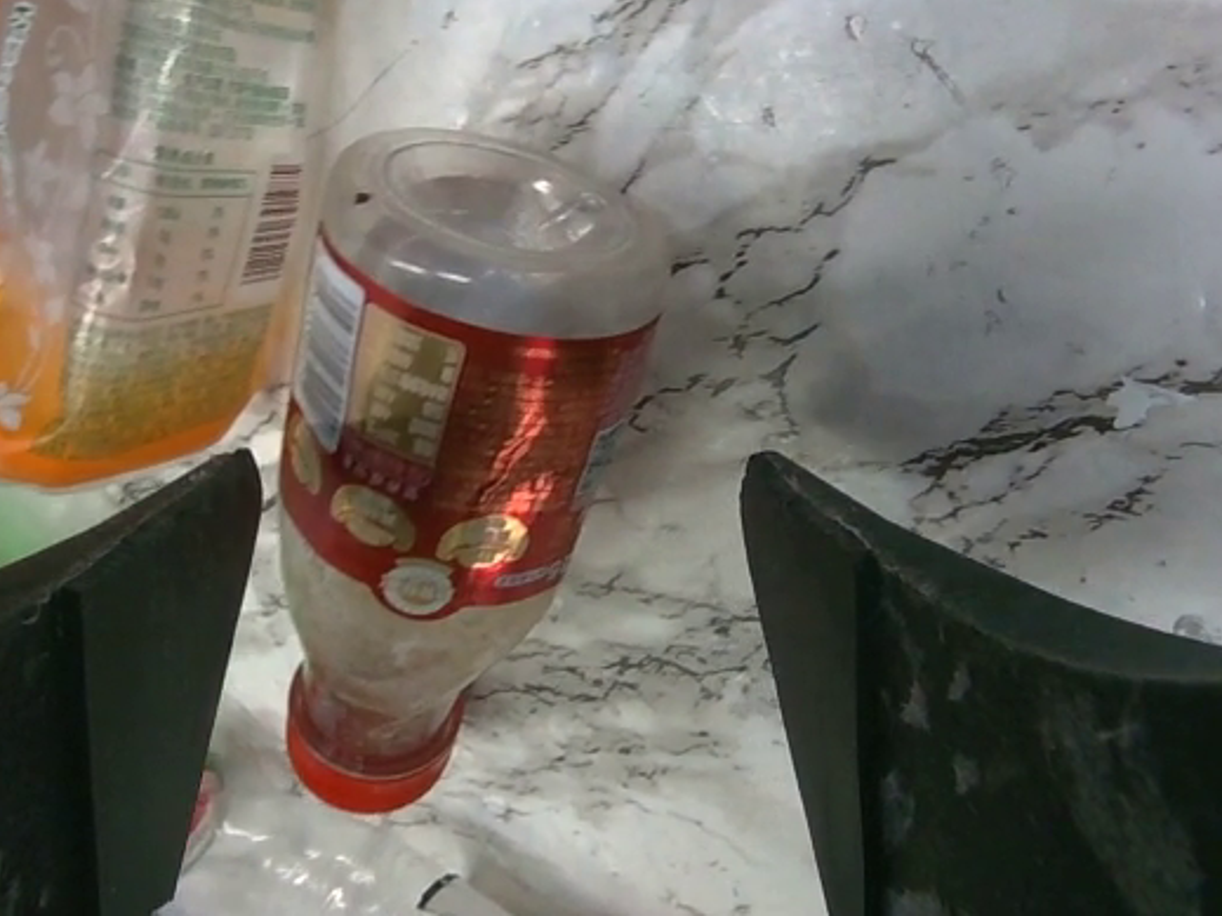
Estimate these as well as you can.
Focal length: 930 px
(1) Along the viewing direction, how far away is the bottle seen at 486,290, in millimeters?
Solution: 126
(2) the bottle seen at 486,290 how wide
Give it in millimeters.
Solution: 53
